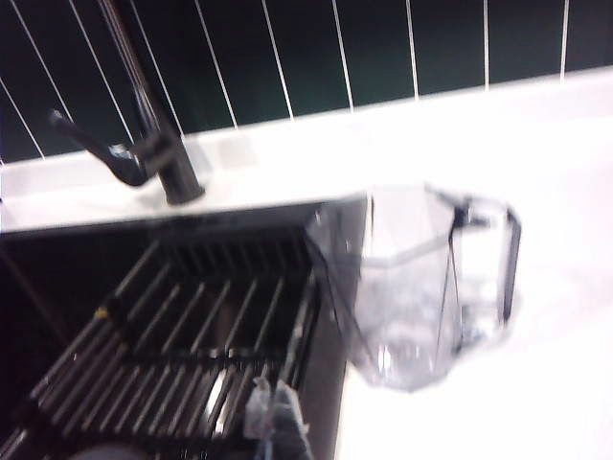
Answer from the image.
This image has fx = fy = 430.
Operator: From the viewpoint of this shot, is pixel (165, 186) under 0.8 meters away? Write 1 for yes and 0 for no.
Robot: 1
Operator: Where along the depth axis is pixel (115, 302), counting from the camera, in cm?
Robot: 40.4 centimeters.
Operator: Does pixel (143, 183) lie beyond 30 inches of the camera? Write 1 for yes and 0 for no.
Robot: 0
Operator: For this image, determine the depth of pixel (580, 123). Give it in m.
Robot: 0.483 meters.
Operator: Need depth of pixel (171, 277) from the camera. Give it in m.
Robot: 0.484 meters.
